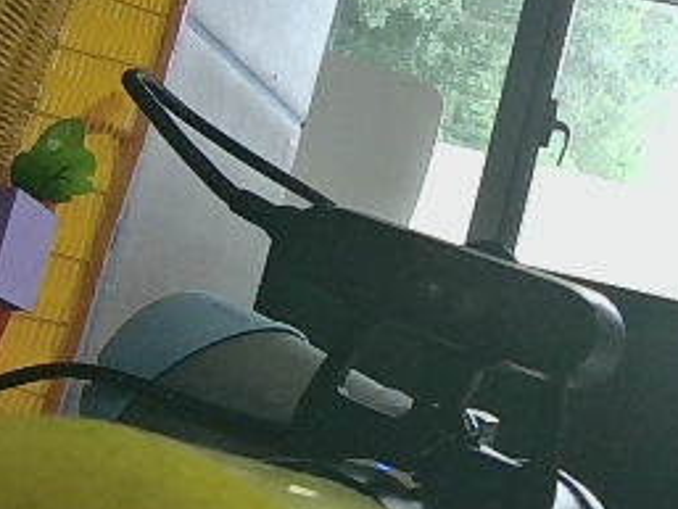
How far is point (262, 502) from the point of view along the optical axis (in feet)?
0.519

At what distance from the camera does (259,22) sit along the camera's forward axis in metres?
1.201

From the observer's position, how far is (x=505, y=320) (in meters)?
0.303

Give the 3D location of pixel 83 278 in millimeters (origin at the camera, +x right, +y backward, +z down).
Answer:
(-166, -835, 15)

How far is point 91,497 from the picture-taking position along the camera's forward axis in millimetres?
166

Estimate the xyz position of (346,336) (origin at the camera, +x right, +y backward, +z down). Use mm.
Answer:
(2, -334, 22)

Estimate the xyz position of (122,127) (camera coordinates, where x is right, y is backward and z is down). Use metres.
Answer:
(-0.143, -0.846, -0.085)

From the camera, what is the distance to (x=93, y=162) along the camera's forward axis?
78.4 centimetres

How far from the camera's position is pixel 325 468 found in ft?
0.986

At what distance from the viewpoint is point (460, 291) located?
30.9 centimetres

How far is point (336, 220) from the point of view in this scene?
0.328 m

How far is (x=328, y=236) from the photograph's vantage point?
330mm
